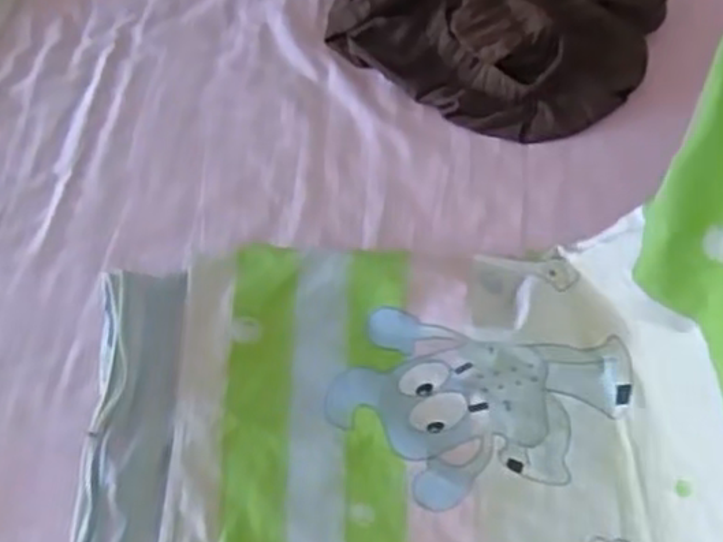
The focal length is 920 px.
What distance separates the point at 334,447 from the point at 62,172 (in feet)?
1.210

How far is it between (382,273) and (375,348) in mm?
65

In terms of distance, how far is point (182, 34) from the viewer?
0.938 m

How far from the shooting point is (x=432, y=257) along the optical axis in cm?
81.1

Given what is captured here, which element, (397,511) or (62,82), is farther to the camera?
(62,82)

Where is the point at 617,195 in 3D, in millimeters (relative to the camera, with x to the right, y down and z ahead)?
(239, -70, 844)

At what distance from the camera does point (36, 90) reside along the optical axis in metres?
0.893

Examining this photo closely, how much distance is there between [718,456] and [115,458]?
0.475 metres

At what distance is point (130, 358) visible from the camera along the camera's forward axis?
78.2 centimetres

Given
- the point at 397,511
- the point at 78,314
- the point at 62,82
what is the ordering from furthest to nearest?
the point at 62,82 > the point at 78,314 > the point at 397,511

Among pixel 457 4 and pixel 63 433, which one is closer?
pixel 63 433

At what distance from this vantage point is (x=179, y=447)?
771 mm

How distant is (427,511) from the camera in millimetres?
748

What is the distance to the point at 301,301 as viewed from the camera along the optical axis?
0.797 m

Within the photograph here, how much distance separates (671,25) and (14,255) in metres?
0.696

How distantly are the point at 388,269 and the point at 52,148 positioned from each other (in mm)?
352

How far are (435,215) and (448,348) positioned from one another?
12.8cm

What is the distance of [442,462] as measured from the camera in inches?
29.99

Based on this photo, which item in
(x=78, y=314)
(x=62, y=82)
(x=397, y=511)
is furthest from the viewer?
(x=62, y=82)

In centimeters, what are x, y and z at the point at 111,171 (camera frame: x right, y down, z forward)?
(-23.7, -9.6, 87.5)

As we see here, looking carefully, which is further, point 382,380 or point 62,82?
point 62,82

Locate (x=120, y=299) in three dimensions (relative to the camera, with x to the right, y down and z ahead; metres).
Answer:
(-0.204, 0.023, 0.793)

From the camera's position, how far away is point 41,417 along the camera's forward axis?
789 millimetres
